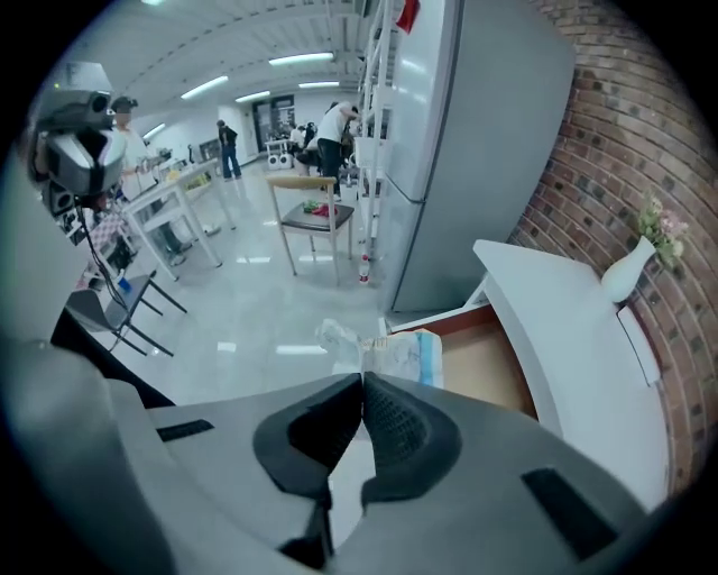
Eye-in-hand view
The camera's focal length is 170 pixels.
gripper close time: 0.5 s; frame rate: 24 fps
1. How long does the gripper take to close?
0.5 s
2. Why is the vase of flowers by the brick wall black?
It isn't black; the vase is white.
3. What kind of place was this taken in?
It's a bright indoor workspace with a shiny pale floor, strip lights on the ceiling and several people in the background.
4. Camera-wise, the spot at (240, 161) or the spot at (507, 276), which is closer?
The spot at (507, 276)
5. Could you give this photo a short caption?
A gripper reaches towards an open drawer beside a tall fridge while people work in the room behind.
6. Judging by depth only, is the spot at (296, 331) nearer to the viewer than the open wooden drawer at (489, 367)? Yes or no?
No
